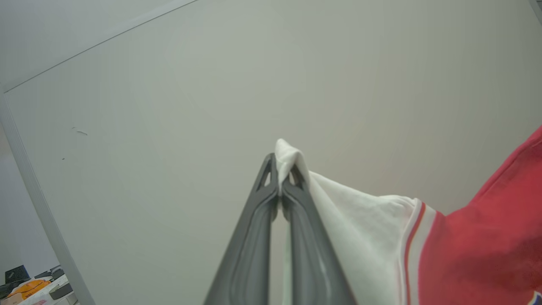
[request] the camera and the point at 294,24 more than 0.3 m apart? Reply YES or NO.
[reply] YES
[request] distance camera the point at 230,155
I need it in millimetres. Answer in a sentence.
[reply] Seen from the camera, the point at 230,155 lies at a depth of 401 mm.
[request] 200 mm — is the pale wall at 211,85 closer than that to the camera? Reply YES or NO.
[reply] NO
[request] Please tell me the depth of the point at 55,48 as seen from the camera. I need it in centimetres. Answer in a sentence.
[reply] Seen from the camera, the point at 55,48 lies at a depth of 46.4 cm.
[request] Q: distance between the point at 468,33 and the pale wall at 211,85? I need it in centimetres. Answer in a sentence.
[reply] The estimated distance from the pale wall at 211,85 to the point at 468,33 is 57.3 cm.
